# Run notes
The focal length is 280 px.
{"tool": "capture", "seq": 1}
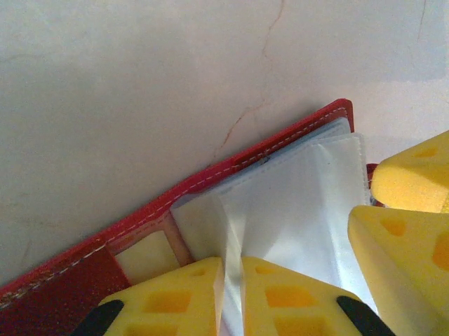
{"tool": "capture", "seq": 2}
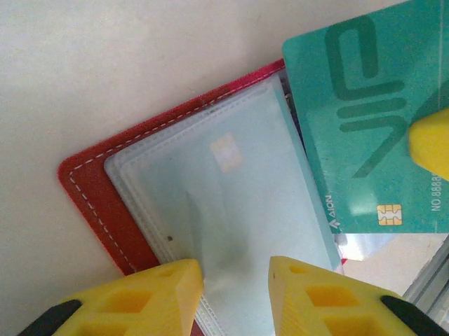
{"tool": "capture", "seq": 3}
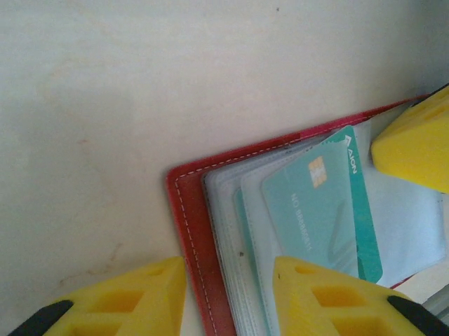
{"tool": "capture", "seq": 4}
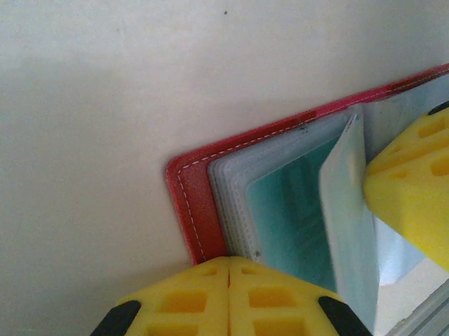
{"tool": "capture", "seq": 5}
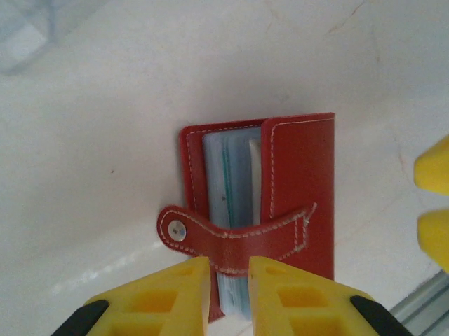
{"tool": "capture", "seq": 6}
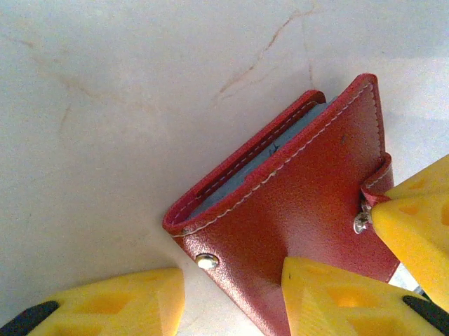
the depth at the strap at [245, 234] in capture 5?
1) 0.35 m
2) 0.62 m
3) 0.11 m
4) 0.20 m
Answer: 3)
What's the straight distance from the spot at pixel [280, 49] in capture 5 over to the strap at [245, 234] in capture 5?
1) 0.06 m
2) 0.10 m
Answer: 2)
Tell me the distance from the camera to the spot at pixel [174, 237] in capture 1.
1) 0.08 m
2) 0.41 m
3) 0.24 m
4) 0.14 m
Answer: 1)
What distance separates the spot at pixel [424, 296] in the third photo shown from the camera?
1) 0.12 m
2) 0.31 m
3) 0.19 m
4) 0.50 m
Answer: 3)
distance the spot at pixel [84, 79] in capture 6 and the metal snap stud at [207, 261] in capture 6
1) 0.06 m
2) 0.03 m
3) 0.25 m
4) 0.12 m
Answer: 1)
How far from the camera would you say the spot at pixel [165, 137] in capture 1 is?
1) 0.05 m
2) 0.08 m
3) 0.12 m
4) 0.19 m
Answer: 2)
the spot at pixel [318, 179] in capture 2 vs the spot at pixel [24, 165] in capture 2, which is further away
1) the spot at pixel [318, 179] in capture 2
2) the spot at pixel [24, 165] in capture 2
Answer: 1)
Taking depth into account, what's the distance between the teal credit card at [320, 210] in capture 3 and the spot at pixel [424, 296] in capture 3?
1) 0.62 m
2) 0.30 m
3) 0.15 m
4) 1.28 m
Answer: 3)
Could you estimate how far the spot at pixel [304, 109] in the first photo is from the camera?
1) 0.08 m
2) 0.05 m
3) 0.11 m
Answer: 3)
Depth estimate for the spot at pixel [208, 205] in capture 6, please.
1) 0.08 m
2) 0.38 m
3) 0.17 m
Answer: 1)
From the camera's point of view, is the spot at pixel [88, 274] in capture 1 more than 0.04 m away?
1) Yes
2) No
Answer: 1)
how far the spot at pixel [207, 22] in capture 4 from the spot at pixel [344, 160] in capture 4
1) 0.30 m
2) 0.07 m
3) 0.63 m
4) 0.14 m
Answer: 2)
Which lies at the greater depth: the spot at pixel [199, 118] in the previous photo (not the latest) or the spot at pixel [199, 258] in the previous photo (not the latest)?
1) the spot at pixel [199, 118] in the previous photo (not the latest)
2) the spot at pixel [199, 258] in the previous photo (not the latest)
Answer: 1)
